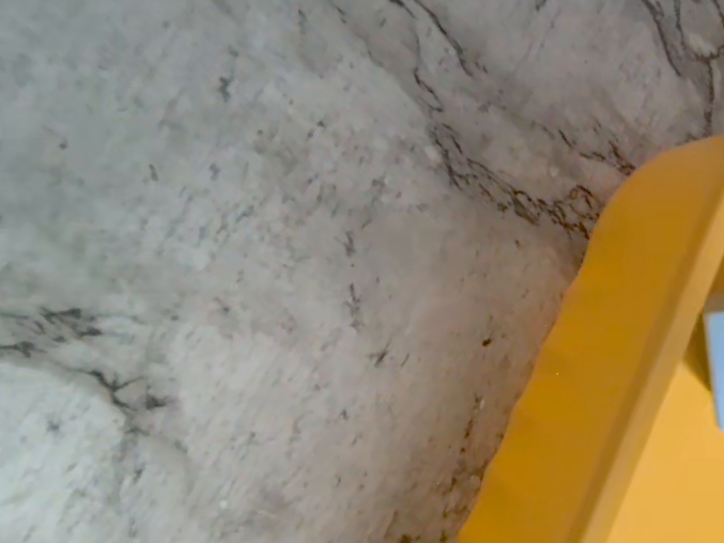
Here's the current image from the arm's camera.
Tell me the distance between the camera and the surface at [272, 304]. (Unit: m) -> 0.166 m or so.
I'd like the distance from the camera to the surface at [281, 52]. (Unit: m) -> Approximately 0.163 m.
How far is the surface at [175, 76] from me, looking through this camera in m? -> Somewhere near 0.158 m.
Report the point-to-point distance between the surface at [94, 148] and the surface at [281, 52]. (Unit: m) -> It comes to 0.041 m.
Need depth of the surface at [94, 148] from the camera. (Unit: m) -> About 0.156 m.
Could you estimate how far the surface at [366, 76] is from the camera in m? -> I'd estimate 0.168 m.
